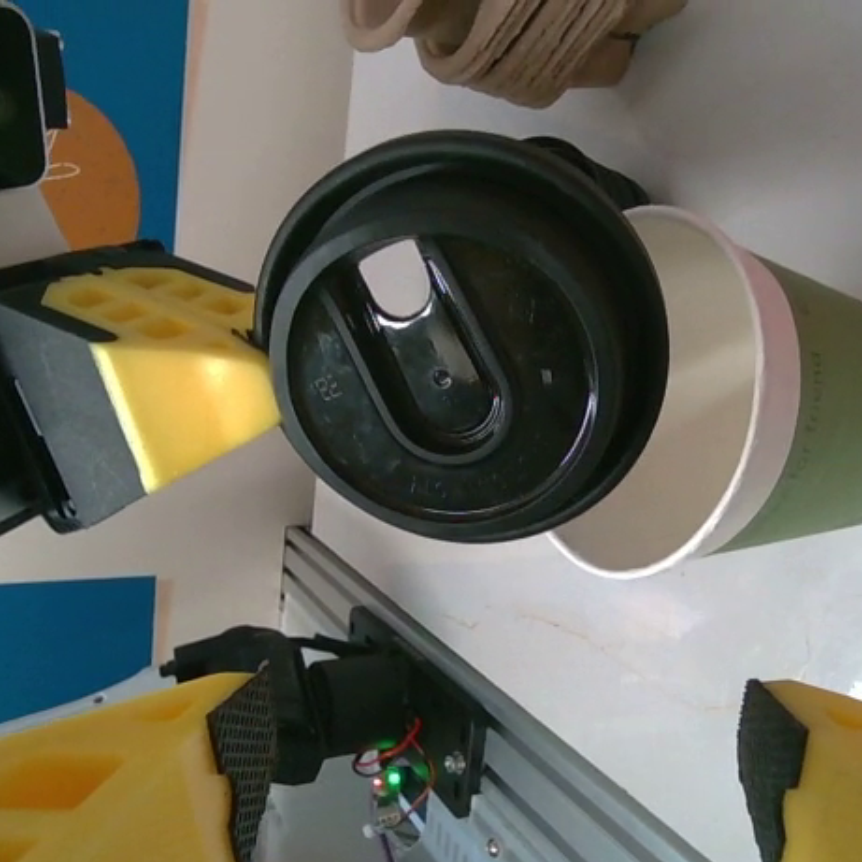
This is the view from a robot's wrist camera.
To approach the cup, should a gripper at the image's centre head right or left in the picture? right
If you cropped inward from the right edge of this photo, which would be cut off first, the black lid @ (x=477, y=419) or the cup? the cup
